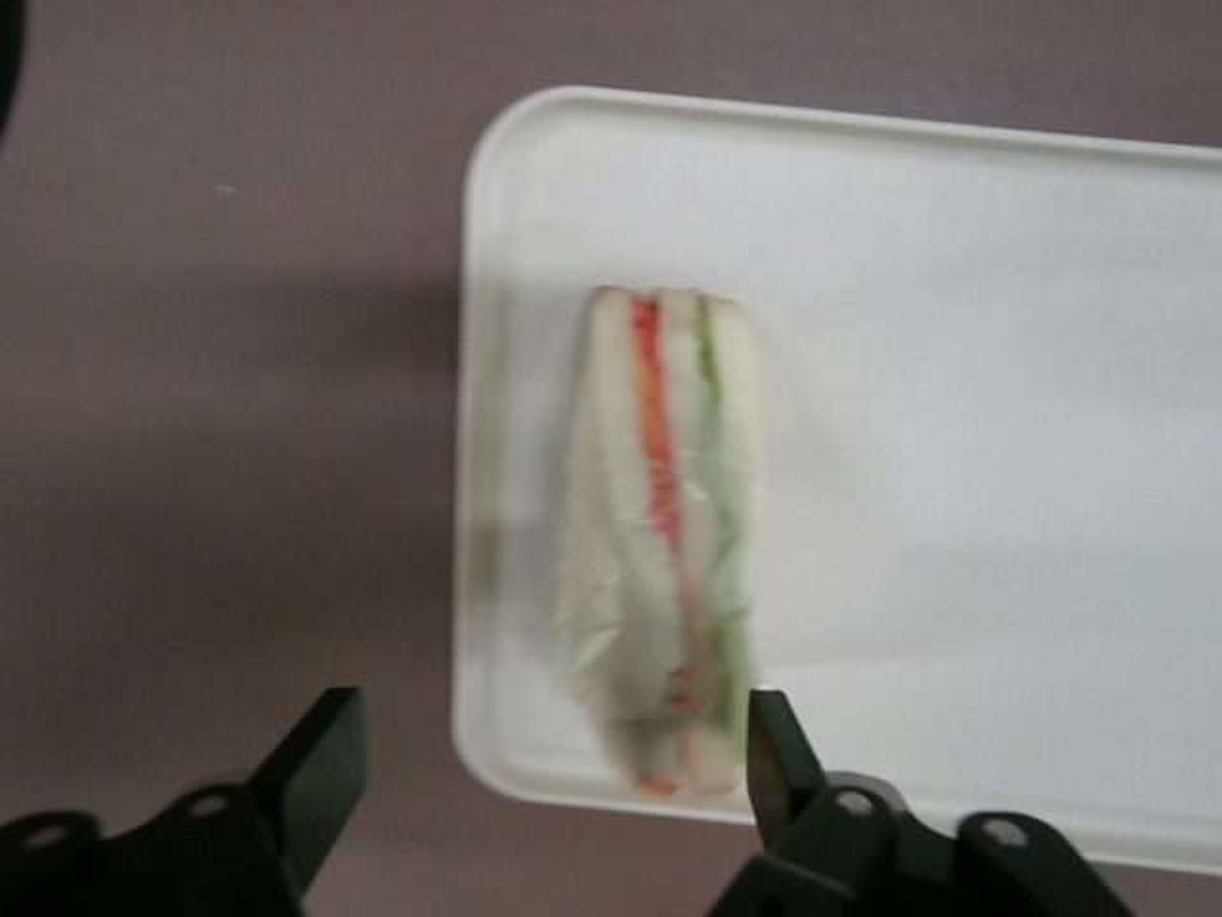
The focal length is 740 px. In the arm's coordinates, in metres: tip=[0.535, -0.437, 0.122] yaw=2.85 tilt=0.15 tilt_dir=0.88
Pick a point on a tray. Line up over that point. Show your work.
Tray: at (986, 306)
Where the gripper would land: (581, 608)
Error right in the picture ≈ 0.131 m
Error up in the picture ≈ 0.076 m
Picture right, in the arm's axes = (cos(yaw), sin(yaw)) = (cos(2.85), sin(2.85)) = (-0.958, 0.287)
Picture up, in the arm's axes = (-sin(yaw), cos(yaw)) = (-0.287, -0.958)
Move = error right * picture right + error up * picture up = 0.131 * (-0.958, 0.287) + 0.076 * (-0.287, -0.958) = (-0.147, -0.035) m
Goal = tip + move = (0.535, -0.437) + (-0.147, -0.035) = (0.388, -0.472) m
Distance to move = sqrt((-0.147)^2 + (-0.035)^2) = 0.151 m
Lined up before moving (within 0.02 m)? 0.151 >= 0.02, so no
